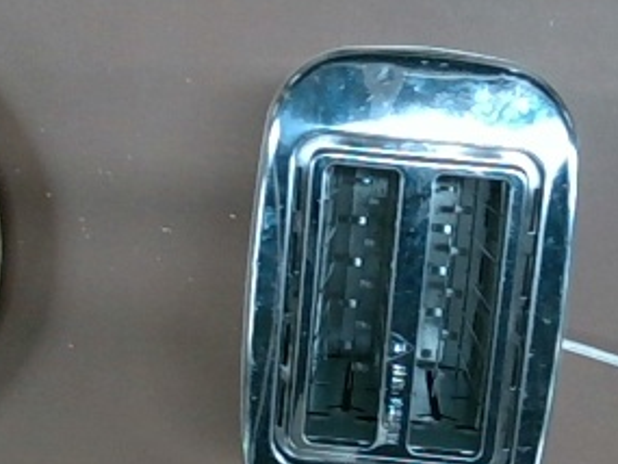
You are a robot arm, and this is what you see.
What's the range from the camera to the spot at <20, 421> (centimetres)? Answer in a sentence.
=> The spot at <20, 421> has a depth from the camera of 62.2 cm.
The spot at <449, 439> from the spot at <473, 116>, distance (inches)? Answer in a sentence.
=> The distance of the spot at <449, 439> from the spot at <473, 116> is about 6.5 in.
